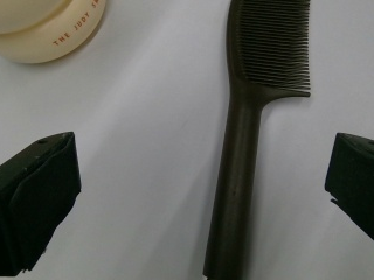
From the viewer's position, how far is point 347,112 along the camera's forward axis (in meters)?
0.14

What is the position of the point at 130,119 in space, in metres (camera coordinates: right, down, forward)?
(-0.037, -0.013, 0.165)

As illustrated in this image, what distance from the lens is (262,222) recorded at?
13.5cm

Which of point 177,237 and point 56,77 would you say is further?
point 56,77

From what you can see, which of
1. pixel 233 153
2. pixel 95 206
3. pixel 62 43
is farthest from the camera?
pixel 62 43

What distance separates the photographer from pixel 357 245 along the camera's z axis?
0.412 feet

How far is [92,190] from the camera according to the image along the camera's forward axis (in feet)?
0.51

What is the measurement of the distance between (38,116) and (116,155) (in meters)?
0.07

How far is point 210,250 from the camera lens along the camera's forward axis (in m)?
0.12

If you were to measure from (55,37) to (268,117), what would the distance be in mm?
148

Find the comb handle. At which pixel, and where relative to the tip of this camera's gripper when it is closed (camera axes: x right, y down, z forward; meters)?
(237,175), offset (0.017, 0.010, 0.013)

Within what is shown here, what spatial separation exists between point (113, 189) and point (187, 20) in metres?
0.13

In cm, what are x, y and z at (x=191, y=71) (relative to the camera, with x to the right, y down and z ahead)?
(0.3, -4.5, 16.8)

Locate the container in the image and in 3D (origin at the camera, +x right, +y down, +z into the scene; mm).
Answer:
(25, 28), at (-102, -70, 158)

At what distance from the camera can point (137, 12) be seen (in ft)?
0.62

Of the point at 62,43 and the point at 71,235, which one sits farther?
the point at 62,43

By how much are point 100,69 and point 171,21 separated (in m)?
0.06

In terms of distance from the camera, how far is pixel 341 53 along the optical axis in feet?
0.51

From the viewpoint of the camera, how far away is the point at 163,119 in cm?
16.1
